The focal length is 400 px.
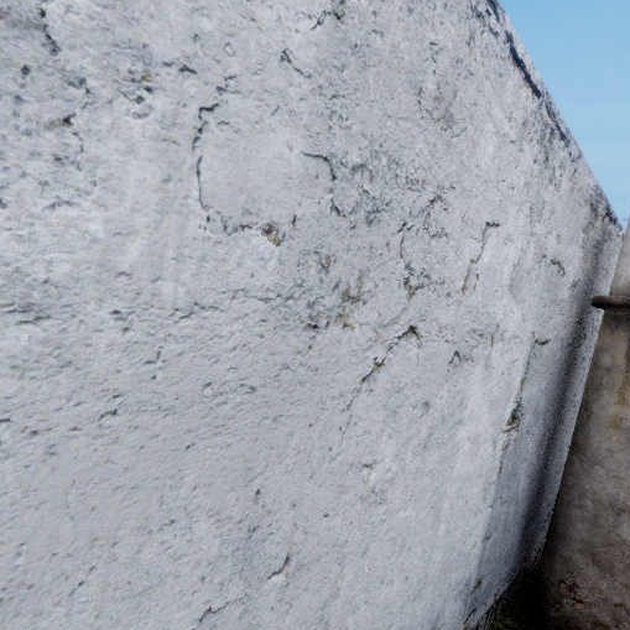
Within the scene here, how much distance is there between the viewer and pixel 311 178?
86.9 inches

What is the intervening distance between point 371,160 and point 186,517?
233 cm

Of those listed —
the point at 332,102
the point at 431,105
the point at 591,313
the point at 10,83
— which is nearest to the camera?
the point at 10,83

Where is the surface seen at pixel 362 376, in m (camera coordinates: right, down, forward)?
(0.33, 0.45, 2.89)

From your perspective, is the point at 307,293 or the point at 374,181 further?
the point at 374,181

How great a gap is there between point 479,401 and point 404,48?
3.72m

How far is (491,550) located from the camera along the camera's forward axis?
636cm

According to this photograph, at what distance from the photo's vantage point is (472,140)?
137 inches

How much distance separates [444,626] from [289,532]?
14.3ft

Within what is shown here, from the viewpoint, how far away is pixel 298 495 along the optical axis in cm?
260

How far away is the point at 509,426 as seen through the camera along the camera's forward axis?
579cm

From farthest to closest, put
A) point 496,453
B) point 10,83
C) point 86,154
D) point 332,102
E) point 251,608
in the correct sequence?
point 496,453 → point 251,608 → point 332,102 → point 86,154 → point 10,83

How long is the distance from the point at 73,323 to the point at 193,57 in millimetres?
1173

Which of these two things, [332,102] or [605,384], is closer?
[332,102]

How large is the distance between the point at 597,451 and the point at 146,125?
7.94m

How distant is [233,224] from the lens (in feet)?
6.20

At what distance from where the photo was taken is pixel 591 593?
635 cm

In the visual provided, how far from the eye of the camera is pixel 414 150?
9.43ft

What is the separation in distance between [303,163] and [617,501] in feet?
23.7

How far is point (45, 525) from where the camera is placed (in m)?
1.49

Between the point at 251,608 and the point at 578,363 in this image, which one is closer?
the point at 251,608

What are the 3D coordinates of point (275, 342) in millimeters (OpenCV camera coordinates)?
(-229, 155, 2215)

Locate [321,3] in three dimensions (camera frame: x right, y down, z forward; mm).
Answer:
(24, -1579, 2055)
